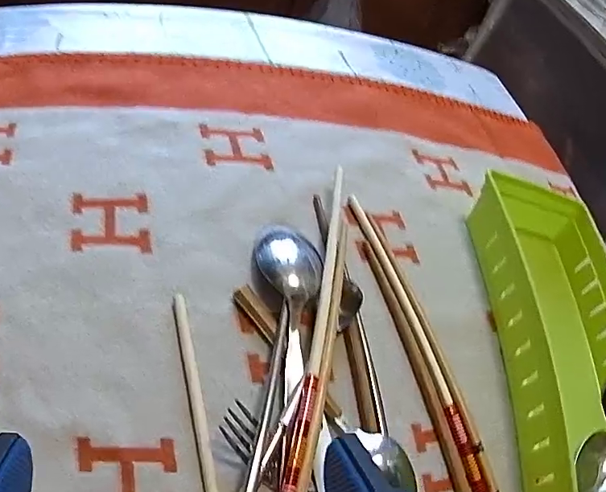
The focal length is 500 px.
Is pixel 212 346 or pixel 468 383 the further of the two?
pixel 468 383

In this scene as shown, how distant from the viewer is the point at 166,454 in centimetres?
20.5

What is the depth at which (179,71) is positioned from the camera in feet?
1.240

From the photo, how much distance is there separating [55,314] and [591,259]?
394mm

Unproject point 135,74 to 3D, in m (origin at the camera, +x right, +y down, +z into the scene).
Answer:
(-0.125, -0.140, 0.361)

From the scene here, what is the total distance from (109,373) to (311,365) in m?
0.100

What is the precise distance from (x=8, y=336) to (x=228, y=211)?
0.491 feet

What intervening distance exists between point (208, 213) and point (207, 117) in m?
0.093

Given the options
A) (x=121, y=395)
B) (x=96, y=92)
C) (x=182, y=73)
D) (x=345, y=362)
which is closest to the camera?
(x=121, y=395)

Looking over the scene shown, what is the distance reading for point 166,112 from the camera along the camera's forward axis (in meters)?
0.342

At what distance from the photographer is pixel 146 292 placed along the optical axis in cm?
25.1

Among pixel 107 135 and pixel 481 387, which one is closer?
pixel 481 387

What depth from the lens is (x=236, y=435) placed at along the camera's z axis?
222 mm

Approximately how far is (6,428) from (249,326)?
135mm

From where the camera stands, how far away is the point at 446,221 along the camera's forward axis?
36.6 cm

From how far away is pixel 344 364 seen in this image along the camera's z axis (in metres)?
0.265

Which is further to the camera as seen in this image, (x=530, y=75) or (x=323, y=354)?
(x=530, y=75)

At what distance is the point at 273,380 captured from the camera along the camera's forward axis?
0.239 meters

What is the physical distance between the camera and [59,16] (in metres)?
0.401

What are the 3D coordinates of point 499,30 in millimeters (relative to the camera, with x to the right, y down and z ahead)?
(456, -473, 961)

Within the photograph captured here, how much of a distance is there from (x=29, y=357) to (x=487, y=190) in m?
0.314

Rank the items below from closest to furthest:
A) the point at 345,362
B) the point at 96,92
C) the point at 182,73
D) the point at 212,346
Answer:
the point at 212,346
the point at 345,362
the point at 96,92
the point at 182,73

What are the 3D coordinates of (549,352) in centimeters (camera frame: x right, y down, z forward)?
(14.9, 5.5, 26.2)
